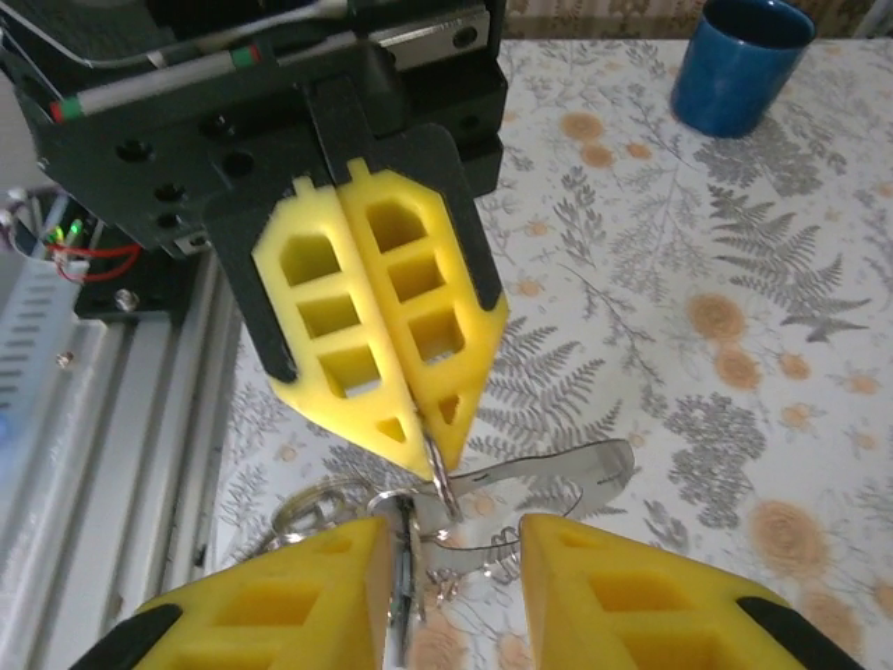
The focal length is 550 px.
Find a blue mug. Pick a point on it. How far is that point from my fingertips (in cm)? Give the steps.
Where the fingertips would meet: pixel (457, 542), depth ≈ 9.3 cm
Blue mug: pixel (748, 45), depth ≈ 41.0 cm
Forward = object depth − fingertip depth = 41.0 − 9.3 = 31.7 cm
Right of the fingertips ≈ 22.6 cm
Down from the fingertips ≈ -25.6 cm
Straight-line distance = √(forward² + right² + down²) = √(31.7² + 22.6² + (-25.6)²) = 46.6 cm
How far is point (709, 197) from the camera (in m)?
0.441
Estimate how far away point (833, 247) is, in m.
0.415
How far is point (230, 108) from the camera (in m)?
0.107
